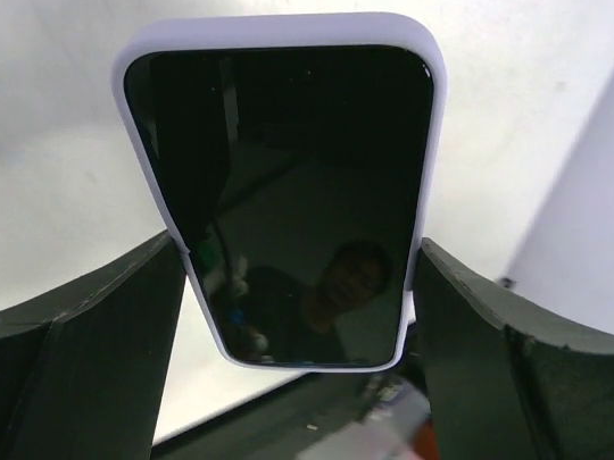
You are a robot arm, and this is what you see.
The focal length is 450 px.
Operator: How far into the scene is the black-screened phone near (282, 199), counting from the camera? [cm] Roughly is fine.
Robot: 12
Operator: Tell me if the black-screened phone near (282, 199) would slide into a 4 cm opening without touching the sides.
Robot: Nope
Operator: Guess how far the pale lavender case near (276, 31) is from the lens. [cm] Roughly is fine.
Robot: 9
